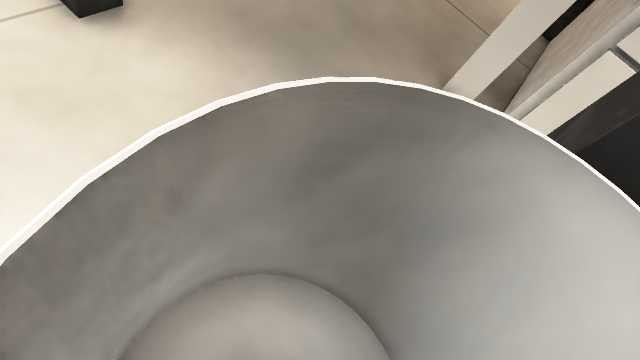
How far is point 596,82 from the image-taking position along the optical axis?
608mm

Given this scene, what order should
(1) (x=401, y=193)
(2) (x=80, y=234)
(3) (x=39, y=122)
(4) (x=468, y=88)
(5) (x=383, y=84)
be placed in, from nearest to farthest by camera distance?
1. (2) (x=80, y=234)
2. (5) (x=383, y=84)
3. (1) (x=401, y=193)
4. (3) (x=39, y=122)
5. (4) (x=468, y=88)

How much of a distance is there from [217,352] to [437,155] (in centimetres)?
30.2

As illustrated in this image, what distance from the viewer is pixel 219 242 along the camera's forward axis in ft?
0.944

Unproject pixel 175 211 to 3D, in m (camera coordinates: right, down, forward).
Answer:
(-0.071, 0.016, 0.186)

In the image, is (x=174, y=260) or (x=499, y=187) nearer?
(x=499, y=187)

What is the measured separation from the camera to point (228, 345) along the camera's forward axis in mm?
388

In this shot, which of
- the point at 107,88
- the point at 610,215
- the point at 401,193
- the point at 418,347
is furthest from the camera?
the point at 107,88

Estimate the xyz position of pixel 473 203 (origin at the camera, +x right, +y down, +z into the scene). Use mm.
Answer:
(102, 16, 249)

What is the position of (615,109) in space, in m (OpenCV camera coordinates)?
(0.182, -0.043, 0.231)

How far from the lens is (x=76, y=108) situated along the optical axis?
0.461 m

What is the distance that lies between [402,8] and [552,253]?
30.39 inches

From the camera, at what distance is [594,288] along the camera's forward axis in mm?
227

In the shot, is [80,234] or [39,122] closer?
[80,234]

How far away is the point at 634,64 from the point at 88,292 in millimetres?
753

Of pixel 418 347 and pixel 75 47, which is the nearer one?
pixel 418 347

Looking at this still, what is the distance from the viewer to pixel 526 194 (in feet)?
0.739

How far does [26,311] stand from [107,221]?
3.5 cm

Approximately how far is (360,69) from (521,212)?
0.520m

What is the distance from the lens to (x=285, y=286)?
43.5 centimetres

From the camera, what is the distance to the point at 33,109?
1.449ft

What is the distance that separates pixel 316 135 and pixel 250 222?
0.111 metres

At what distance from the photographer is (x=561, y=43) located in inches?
34.44
